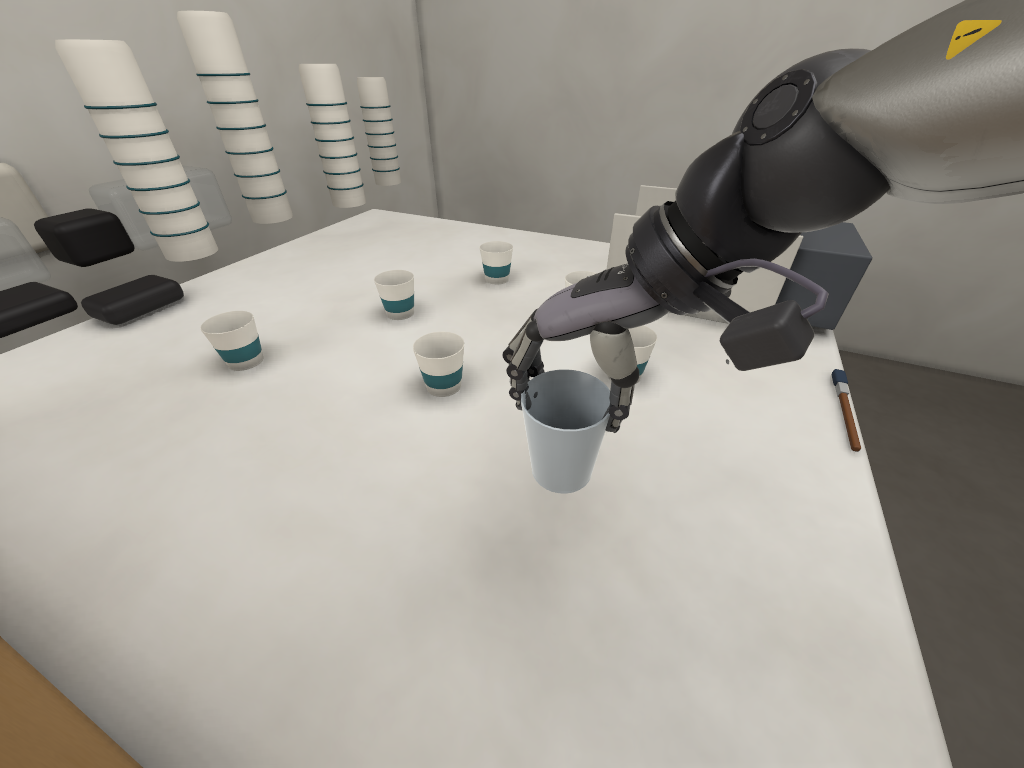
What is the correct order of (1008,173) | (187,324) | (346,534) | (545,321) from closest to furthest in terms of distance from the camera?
(1008,173), (545,321), (346,534), (187,324)

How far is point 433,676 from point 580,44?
2281 millimetres

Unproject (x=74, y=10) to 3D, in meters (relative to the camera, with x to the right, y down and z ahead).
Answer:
(-1.068, -0.912, 1.023)

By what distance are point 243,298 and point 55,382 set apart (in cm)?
32.0

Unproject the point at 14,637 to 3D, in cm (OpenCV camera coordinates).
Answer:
(-42.7, 21.7, 35.9)

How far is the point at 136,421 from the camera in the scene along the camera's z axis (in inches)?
22.59

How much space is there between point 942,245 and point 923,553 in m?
1.266

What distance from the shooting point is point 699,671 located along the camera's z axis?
33.8 cm

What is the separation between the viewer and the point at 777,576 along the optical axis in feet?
1.310

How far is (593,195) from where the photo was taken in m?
2.135

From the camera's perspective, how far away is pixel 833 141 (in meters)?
0.158

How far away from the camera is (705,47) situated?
5.410ft

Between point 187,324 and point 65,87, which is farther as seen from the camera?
point 65,87

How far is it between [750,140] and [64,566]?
25.60 inches

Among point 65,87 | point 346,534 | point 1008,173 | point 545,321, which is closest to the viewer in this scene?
point 1008,173

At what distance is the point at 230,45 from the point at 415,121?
129.6 centimetres

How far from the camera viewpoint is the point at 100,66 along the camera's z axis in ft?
2.623

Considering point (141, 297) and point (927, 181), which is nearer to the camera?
point (927, 181)

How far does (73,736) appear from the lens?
24.4cm

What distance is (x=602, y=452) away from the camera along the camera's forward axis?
0.526 m

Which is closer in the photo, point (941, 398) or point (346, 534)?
point (346, 534)

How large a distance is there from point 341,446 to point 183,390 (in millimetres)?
297

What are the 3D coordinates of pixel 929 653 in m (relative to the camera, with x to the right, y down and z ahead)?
(1.002, 0.647, 1.006)
